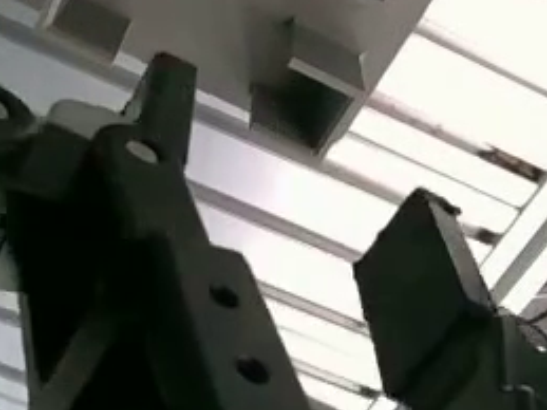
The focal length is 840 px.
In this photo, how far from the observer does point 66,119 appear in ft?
0.387

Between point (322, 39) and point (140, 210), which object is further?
point (322, 39)

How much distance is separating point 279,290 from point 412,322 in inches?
11.88

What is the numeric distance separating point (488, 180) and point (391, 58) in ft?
0.270

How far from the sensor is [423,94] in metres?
0.377

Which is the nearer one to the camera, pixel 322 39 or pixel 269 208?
pixel 322 39

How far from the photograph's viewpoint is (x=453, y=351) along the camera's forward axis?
127mm

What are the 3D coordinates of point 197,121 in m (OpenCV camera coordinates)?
(-0.035, -0.038, 0.384)

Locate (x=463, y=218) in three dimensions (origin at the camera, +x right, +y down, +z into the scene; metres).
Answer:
(0.092, 0.007, 0.412)

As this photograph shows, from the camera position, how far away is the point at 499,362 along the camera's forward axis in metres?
0.114

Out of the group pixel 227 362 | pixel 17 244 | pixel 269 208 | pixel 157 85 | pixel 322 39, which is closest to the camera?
pixel 227 362

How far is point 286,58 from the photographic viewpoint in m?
0.362

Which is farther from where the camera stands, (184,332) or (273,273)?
(273,273)

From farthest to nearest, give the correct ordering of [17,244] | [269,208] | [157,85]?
[269,208] > [157,85] > [17,244]

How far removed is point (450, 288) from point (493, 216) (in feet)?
0.951

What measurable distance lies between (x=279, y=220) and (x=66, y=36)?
14.6 centimetres

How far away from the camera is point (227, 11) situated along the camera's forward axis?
351 millimetres

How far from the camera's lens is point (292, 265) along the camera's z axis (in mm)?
427

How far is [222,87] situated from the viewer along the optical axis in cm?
37.0

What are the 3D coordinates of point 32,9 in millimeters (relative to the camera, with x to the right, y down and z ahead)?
(-103, -84, 353)

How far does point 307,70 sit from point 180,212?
231 mm

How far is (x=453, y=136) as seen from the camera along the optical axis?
39.0 centimetres
